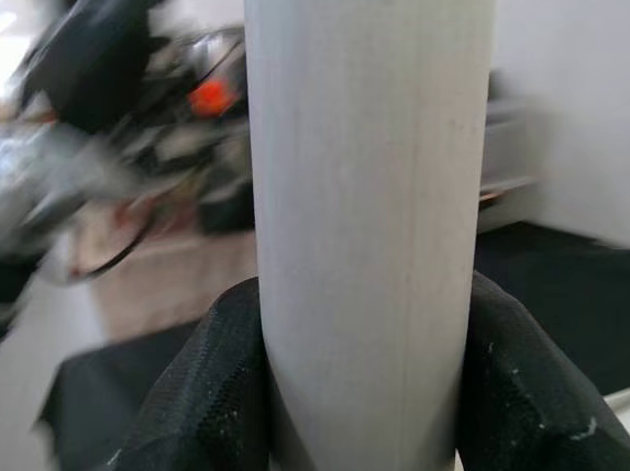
How far is the spot at pixel [565, 192] from me, looking through this camera in cm?
Answer: 82.4 centimetres.
From the spot at pixel [432, 109], how far is the spot at pixel [565, 192] in cm?
Answer: 89.3 centimetres.
distance from camera to the spot at pixel [258, 463] in cm?
Answer: 6.5 centimetres.
Range to the spot at pixel [432, 109] in cm?
Answer: 5.7 centimetres.
How far does the camera sit from the spot at pixel [462, 227] in cm?
Answer: 6.3 centimetres.
